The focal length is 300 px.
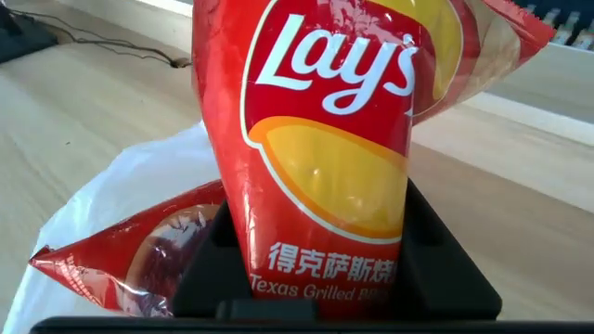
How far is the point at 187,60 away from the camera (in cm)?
67.5

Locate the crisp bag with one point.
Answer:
(325, 158)

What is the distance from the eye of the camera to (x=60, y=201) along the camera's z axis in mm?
378
